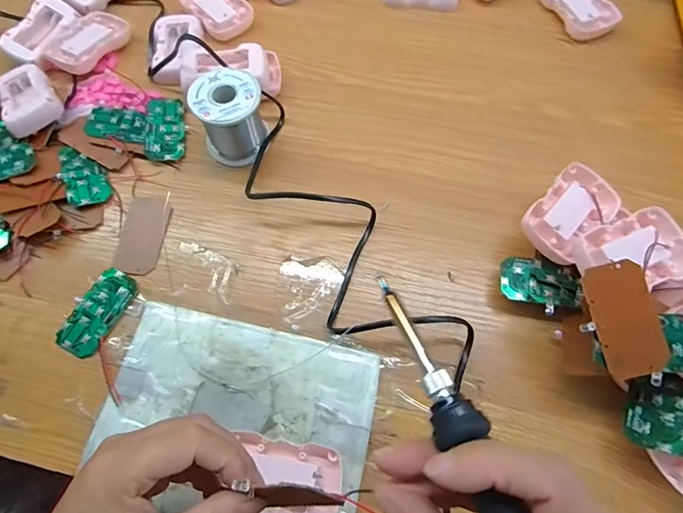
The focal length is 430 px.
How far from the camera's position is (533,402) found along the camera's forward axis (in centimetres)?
33.7

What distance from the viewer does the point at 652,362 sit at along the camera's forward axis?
0.288 meters

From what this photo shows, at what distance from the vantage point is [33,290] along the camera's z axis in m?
0.375

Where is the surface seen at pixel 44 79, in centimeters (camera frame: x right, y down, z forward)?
(-30.9, -18.3, 44.2)

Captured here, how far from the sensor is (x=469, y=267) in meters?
0.379

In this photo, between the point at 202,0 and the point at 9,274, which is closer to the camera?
the point at 9,274

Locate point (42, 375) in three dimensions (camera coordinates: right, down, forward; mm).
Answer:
(-241, 96, 343)

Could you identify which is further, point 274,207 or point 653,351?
point 274,207

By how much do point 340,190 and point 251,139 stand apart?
0.098 metres

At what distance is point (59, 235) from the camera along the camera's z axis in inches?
15.30

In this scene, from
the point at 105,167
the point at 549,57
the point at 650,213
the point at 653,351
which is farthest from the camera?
the point at 549,57

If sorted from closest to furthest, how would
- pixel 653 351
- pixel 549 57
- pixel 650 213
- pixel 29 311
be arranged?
pixel 653 351
pixel 650 213
pixel 29 311
pixel 549 57

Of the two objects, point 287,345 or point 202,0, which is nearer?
point 287,345

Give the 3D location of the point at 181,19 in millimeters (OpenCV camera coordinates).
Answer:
(-178, -263, 478)

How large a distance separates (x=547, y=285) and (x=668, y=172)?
18.4 cm

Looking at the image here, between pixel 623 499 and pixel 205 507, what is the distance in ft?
0.949

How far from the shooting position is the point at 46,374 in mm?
342

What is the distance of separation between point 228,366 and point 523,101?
1.251ft

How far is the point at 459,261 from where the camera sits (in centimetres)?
38.1

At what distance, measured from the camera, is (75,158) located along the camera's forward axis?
41.4 centimetres

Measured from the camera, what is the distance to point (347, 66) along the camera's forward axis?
0.475m

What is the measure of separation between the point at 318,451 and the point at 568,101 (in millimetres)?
406

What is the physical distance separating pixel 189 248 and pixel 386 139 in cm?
21.9
